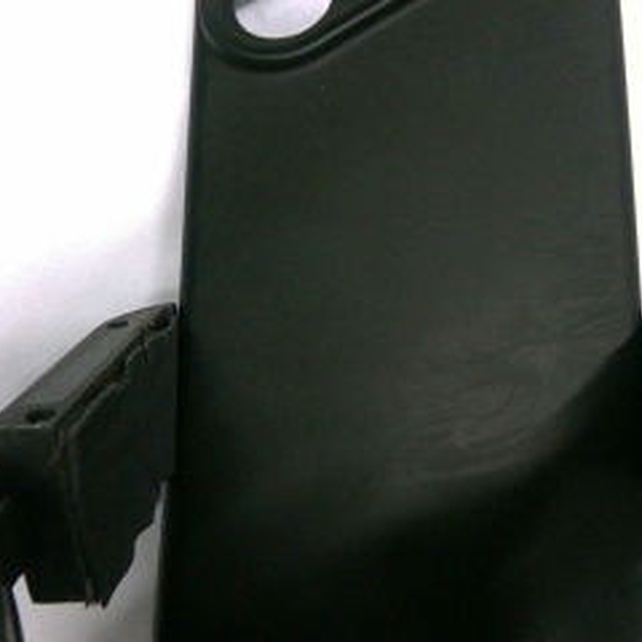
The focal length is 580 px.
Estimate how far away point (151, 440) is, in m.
0.078
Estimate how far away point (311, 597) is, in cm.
8.3
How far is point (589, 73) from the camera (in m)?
0.091
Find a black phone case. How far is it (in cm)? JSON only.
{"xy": [410, 493], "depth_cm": 8.3}
